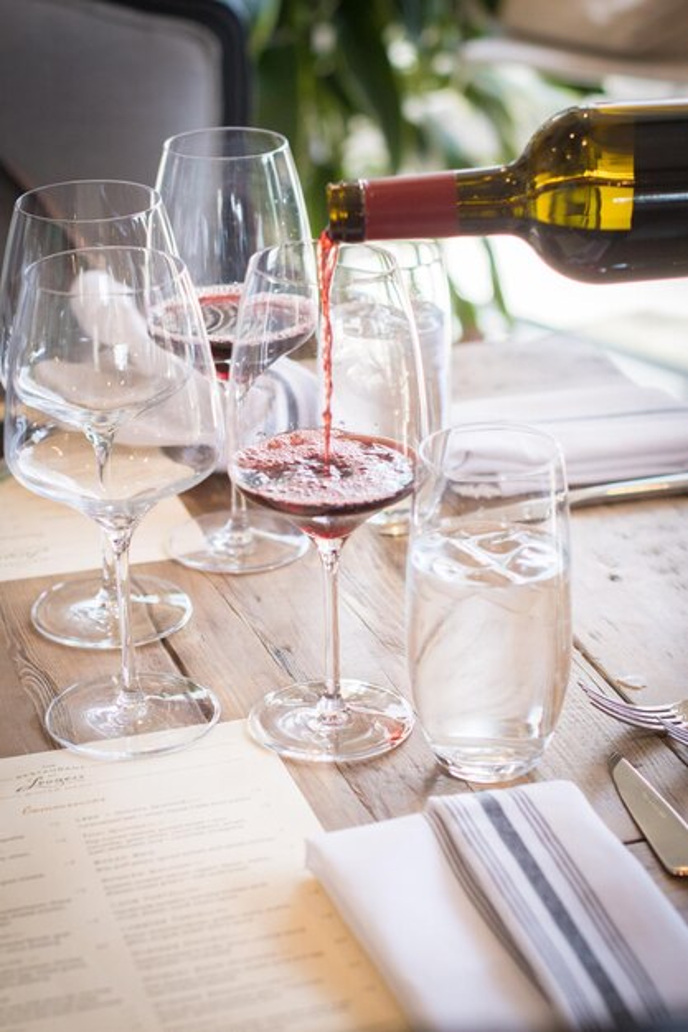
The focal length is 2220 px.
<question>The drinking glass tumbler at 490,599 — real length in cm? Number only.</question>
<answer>14.6</answer>
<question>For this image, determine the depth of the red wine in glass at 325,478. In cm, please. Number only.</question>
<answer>95.5</answer>
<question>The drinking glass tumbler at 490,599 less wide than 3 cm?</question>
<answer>Nope</answer>
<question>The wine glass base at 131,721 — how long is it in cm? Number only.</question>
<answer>7.8</answer>
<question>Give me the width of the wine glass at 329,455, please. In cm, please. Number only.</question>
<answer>8.0</answer>
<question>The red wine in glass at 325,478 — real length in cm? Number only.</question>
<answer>7.6</answer>
